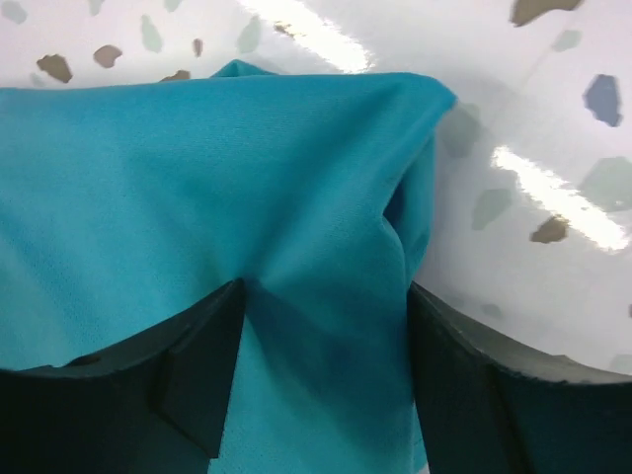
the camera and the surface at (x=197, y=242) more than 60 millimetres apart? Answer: yes
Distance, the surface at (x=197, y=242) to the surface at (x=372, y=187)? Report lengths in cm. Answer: Straight line: 6.6 centimetres.
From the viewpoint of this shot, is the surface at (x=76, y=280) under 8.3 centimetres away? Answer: no
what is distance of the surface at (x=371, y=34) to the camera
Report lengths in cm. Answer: Approximately 13.1 centimetres.
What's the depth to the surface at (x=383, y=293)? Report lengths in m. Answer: That's 0.123 metres.
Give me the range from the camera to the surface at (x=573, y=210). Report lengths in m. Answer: It's 0.128 metres away.
